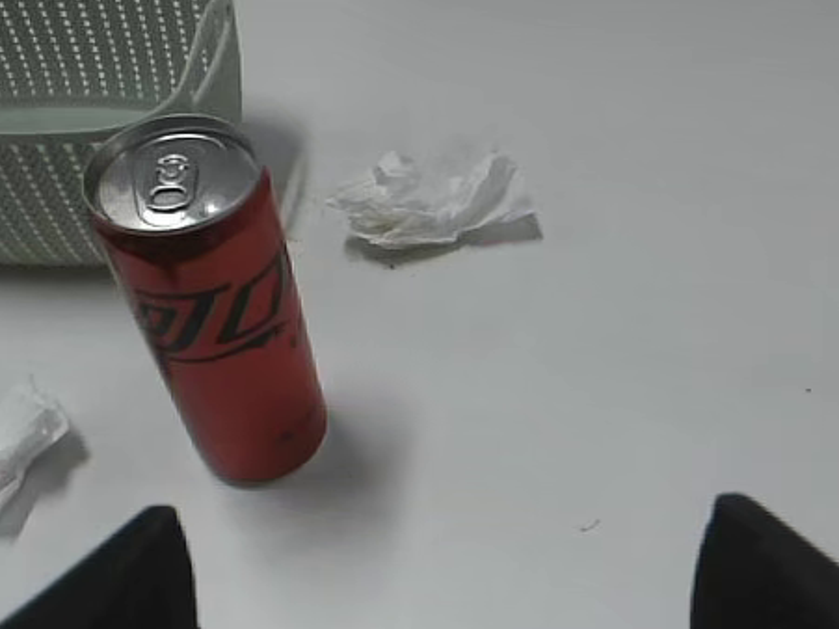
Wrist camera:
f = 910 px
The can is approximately 5.3 cm in width.
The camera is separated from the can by 28.1 cm.
